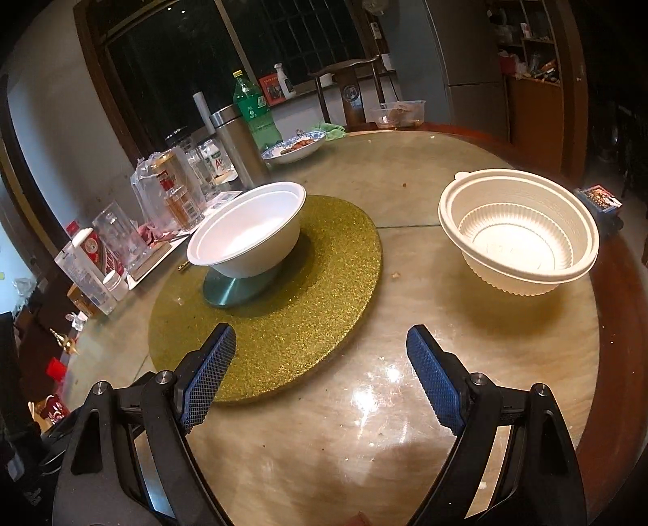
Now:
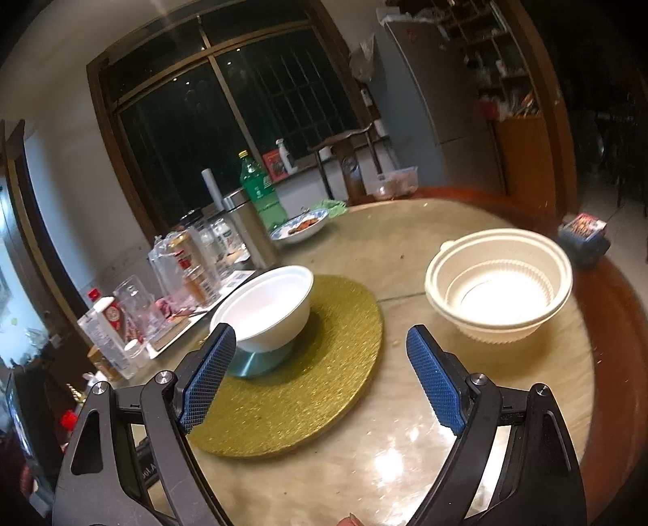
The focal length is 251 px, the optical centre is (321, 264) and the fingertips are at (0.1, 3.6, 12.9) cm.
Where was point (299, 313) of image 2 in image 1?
[287, 235]
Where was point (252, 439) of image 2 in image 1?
[228, 381]
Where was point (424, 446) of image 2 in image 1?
[422, 402]
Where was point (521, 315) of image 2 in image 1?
[539, 267]
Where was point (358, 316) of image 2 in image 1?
[353, 241]
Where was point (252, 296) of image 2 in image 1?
[236, 214]
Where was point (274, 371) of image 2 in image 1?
[256, 299]
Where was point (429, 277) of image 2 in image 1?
[443, 202]
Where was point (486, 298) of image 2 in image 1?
[502, 240]
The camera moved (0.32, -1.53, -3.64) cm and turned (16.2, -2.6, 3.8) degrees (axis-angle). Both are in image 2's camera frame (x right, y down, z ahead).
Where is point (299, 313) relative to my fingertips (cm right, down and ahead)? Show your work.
Same point in image 1: (287, 235)
Lens distortion: small
Without the rotation = (287, 235) rotated by (-16.2, 2.6, -3.8) degrees = (299, 308)
Parallax in y = 308 - 313 = -5 px, too small to triangulate
Depth ≈ 26.8 cm
Right of the camera = (x - centre x) × depth / focal length = (299 - 321) × 26.8 / 251 = -2.3 cm
Down from the camera = (y - centre y) × depth / focal length = (313 - 264) × 26.8 / 251 = 5.2 cm
Offset = (right, down, depth) - fingertips = (-2.3, 5.2, 26.8) - (0.1, 3.6, 12.9) = (-2.4, 1.6, 13.9) cm
Between the fingers? no
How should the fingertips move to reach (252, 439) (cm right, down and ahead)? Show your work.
Same point in image 1: (228, 381)
Lens distortion: too large to triangulate
Depth ≈ 19.2 cm
Right of the camera ≈ -6.6 cm
Down from the camera ≈ 17.0 cm
Offset = (right, down, depth) - fingertips = (-6.6, 17.0, 19.2) - (0.1, 3.6, 12.9) = (-6.7, 13.4, 6.3) cm
Between the fingers? no
